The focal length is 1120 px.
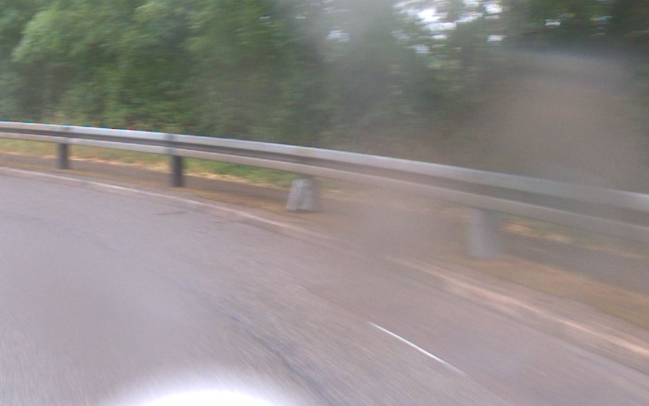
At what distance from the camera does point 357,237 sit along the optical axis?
1086cm

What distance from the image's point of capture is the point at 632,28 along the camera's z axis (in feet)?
40.9

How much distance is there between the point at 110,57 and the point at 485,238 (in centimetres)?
1708

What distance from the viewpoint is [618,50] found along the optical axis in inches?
510

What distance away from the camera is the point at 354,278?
31.0 ft

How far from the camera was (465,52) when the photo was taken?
1643 centimetres

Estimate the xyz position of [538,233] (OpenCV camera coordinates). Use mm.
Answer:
(2160, 284, 11391)

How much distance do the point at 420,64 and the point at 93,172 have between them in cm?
582

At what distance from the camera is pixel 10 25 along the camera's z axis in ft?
83.7

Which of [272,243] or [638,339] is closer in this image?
[638,339]

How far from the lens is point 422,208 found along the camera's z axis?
13889mm

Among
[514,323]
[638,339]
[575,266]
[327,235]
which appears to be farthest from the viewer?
[327,235]

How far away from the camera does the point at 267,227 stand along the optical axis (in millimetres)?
12614

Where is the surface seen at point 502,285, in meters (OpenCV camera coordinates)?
(1.29, 0.57, 8.21)

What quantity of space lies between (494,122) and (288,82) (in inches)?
281

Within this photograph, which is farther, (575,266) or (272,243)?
(272,243)

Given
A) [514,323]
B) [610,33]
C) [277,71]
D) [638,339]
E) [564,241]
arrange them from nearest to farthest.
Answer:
[638,339] < [514,323] < [564,241] < [610,33] < [277,71]

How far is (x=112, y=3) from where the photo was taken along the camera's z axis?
22.7m

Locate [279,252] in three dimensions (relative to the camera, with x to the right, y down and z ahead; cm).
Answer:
(-44, 46, 1107)

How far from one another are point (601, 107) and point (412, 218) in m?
2.61

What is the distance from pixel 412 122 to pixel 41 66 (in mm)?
13871

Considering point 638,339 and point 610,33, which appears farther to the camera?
point 610,33

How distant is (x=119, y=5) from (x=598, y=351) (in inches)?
627
